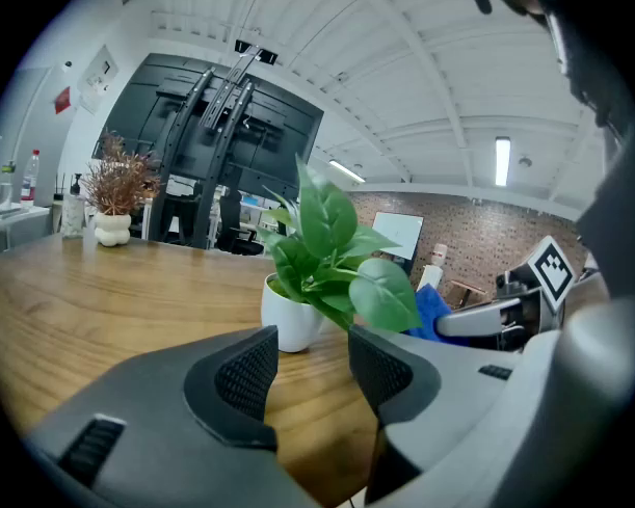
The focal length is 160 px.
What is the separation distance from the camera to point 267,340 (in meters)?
0.082

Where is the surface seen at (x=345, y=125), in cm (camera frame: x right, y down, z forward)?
(53.4, -242.3, 243.5)

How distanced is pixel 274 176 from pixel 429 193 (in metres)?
4.043

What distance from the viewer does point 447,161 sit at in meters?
2.346

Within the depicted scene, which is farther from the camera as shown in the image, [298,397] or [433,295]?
[433,295]

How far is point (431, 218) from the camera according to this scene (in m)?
3.199

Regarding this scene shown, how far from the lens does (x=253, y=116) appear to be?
1.832 ft

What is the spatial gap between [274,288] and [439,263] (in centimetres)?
372.5

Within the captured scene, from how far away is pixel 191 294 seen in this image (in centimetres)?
22.5

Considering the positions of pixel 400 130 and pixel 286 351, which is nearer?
pixel 286 351

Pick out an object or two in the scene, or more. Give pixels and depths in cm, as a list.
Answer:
- small white flower pot [290,316]: 16.2 cm

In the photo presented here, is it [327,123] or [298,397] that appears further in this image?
[327,123]

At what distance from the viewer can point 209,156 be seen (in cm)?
55.5

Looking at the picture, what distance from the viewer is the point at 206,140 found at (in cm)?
52.7

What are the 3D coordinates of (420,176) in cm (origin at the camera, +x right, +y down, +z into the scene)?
(262.0, -198.3, 334.4)

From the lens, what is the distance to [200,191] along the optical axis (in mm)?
1316

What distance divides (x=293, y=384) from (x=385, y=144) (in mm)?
3800

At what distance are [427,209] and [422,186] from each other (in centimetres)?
61.6
